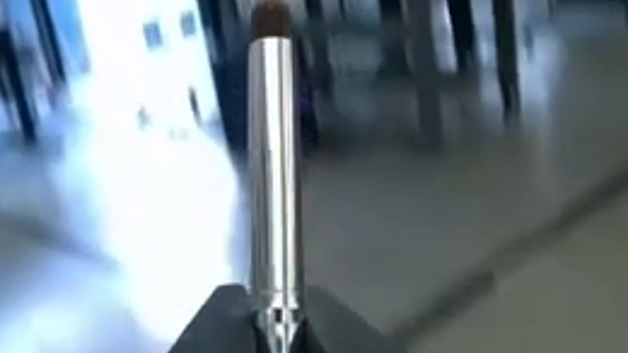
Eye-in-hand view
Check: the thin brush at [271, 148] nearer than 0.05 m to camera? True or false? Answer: false
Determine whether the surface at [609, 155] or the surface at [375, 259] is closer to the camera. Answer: the surface at [375, 259]
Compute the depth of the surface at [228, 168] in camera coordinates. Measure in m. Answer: about 3.49 m
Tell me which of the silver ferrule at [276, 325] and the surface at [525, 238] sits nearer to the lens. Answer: the silver ferrule at [276, 325]
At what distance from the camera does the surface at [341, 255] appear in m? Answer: about 2.49 m
